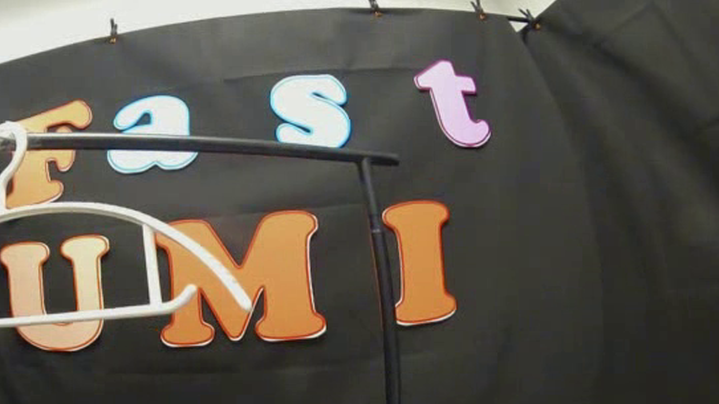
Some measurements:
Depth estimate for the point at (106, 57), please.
98.7 centimetres.

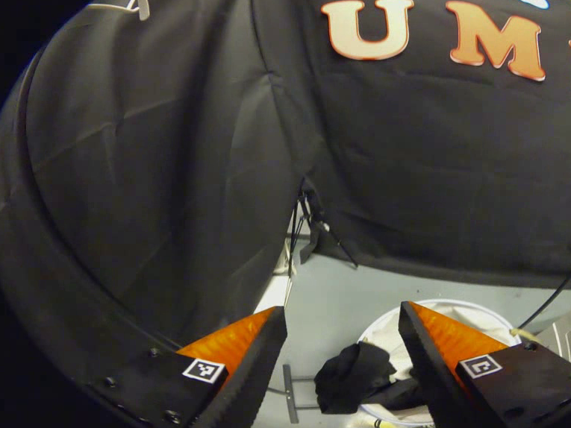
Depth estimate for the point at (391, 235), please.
93.3 centimetres.

